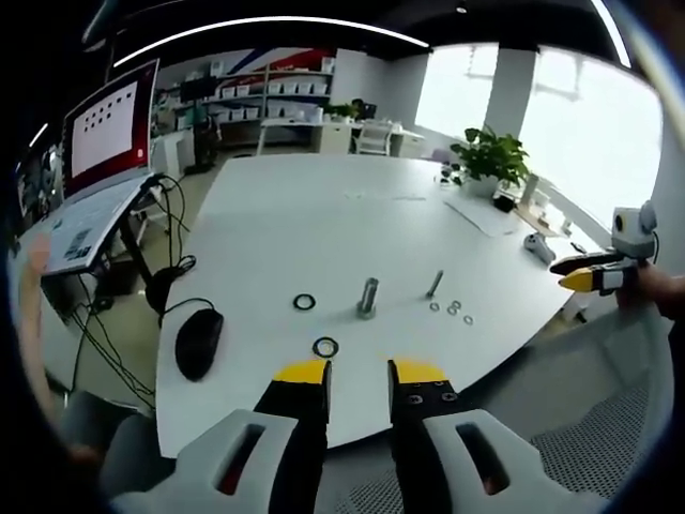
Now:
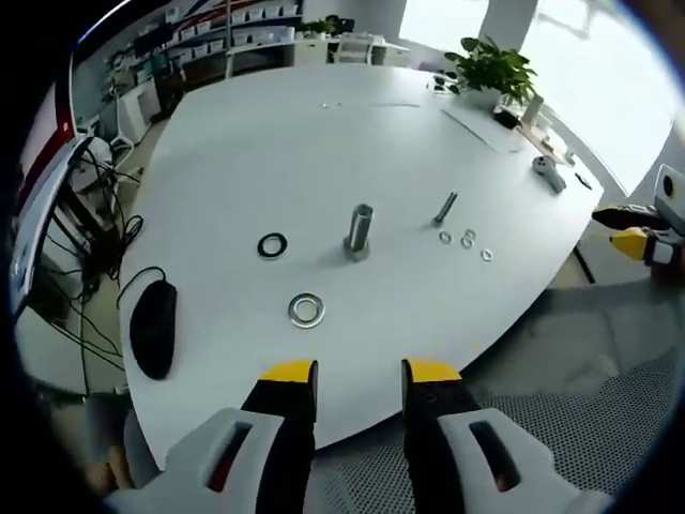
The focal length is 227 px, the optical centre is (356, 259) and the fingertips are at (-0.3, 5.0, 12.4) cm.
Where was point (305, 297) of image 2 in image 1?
[326, 340]
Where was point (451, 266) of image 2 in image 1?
[438, 327]
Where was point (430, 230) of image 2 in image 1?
[423, 301]
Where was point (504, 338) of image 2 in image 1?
[482, 388]
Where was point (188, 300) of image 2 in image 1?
[231, 328]
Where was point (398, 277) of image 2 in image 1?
[396, 333]
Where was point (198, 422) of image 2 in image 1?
[212, 424]
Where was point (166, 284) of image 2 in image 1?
[215, 312]
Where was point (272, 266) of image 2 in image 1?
[302, 316]
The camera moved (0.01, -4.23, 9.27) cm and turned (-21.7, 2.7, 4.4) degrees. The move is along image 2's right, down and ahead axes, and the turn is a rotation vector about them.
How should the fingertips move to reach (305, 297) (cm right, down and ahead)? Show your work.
Match in image 1: (326, 340)
Lens distortion: too large to triangulate
Estimated depth ≈ 22.8 cm
Right of the camera ≈ -5.3 cm
Down from the camera ≈ 4.0 cm
Offset = (right, down, depth) − fingertips = (-5.3, 4.0, 22.8) − (-0.3, 5.0, 12.4) = (-5.0, -1.0, 10.4) cm
If I closed now, would that point be between the fingertips? no
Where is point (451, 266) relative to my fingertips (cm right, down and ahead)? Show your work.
Match in image 1: (438, 327)
Lens distortion: too large to triangulate
Estimated depth ≈ 27.1 cm
Right of the camera ≈ 12.1 cm
Down from the camera ≈ 0.9 cm
Offset = (right, down, depth) − fingertips = (12.1, 0.9, 27.1) − (-0.3, 5.0, 12.4) = (12.4, -4.1, 14.7) cm
If I closed now, would that point be between the fingertips? no
